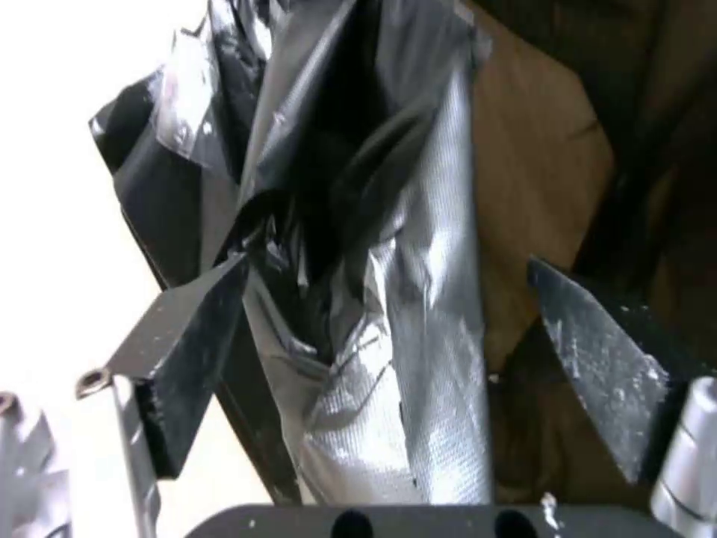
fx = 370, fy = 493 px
Please verify whether the lens is less than 300 mm from pixel (237, 493). (yes/no) -> no
Which of pixel (37, 32) and pixel (147, 272) is at the front, depth-wise? -> pixel (37, 32)
Range to pixel (30, 93)? -> 248 mm
dist pixel (147, 272) to pixel (30, 93)? -> 119 mm
how far is pixel (146, 288) from pixel (237, 493) in real life -> 193 mm
If I'm looking through this camera, how far away is pixel (147, 75)? -> 274 mm
